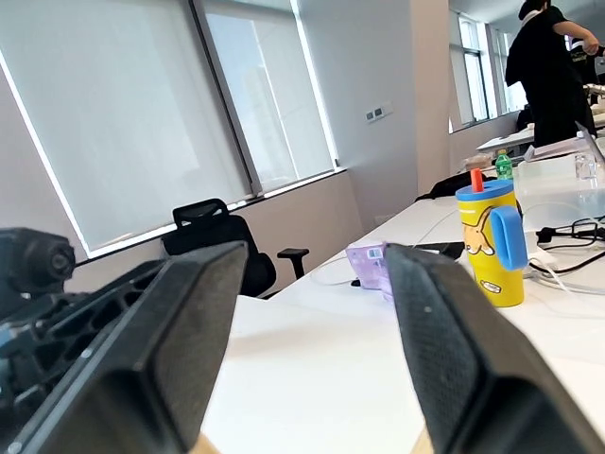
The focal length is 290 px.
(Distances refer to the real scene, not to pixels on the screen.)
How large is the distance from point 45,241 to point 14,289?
3.3 centimetres

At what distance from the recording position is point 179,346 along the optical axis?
0.062 meters

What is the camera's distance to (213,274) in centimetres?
7.4

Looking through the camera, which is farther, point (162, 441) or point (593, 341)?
point (593, 341)

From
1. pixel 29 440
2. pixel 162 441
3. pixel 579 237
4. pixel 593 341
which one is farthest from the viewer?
pixel 579 237

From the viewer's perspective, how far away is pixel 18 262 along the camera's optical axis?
0.167m

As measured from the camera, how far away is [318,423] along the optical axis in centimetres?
35.8

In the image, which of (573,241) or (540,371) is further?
(573,241)

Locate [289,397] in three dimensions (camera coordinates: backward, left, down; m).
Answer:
(-0.415, 0.026, 0.227)

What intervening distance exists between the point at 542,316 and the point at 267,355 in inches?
17.16

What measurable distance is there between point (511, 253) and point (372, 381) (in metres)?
0.264

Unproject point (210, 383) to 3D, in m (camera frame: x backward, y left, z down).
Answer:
(-0.076, 0.026, 0.038)

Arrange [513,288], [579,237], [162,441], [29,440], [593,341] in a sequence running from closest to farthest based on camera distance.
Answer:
[29,440]
[162,441]
[593,341]
[513,288]
[579,237]

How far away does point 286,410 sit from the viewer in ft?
1.297

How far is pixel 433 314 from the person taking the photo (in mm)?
67

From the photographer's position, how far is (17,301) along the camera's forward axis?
0.165 m

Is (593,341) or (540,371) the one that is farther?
(593,341)

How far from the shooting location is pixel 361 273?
26.22 inches

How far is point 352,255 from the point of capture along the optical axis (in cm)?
67.1

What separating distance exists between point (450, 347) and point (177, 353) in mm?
59

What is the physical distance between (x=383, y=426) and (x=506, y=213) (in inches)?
12.72

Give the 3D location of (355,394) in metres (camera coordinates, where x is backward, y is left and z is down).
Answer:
(-0.380, -0.064, 0.204)
